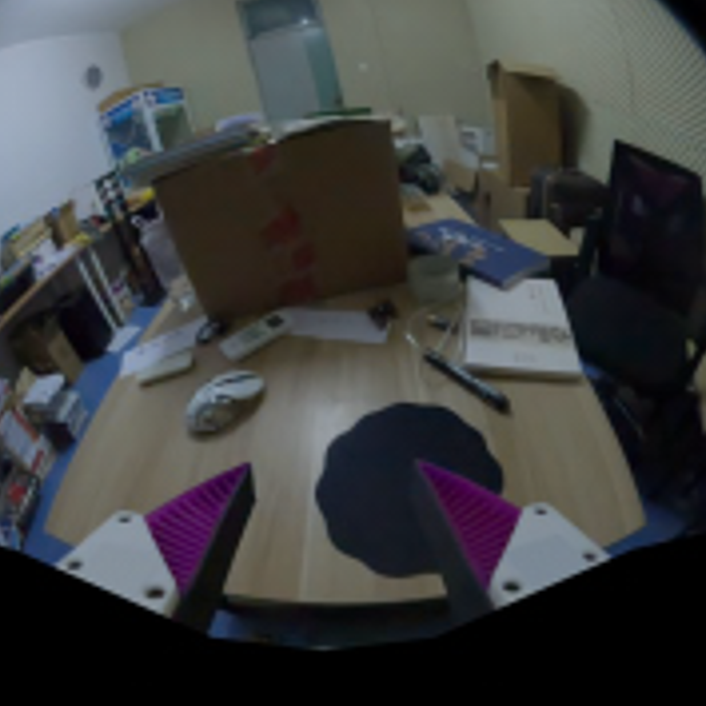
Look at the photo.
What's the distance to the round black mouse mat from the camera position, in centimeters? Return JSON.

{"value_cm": 35.3}

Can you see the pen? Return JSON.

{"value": true}

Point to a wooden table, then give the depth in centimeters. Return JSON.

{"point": [277, 448], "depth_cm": 41.6}

